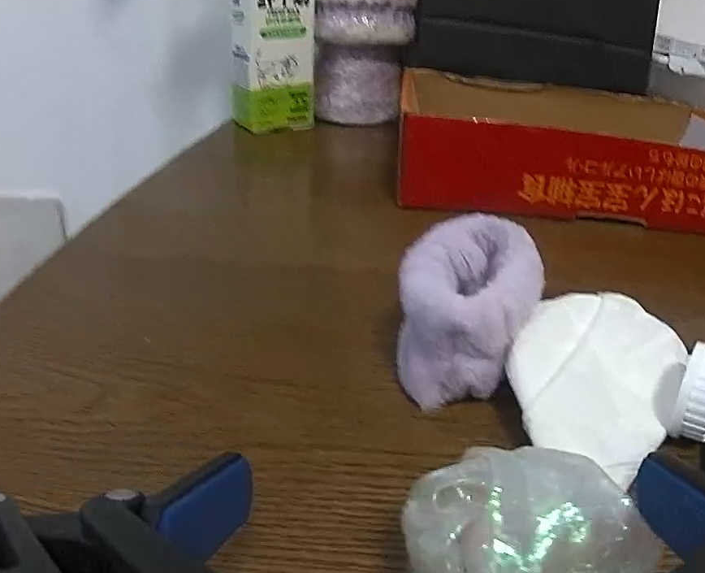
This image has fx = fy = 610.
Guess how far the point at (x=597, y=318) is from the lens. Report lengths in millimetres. approximately 249 millimetres
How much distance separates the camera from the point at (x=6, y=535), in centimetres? approximately 7.8 centimetres
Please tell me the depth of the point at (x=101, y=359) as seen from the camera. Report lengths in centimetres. approximately 27.1 centimetres
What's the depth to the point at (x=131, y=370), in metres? approximately 0.265 metres
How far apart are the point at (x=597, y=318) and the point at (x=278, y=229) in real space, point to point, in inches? approximately 8.9 inches
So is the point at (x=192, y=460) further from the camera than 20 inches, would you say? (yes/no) no
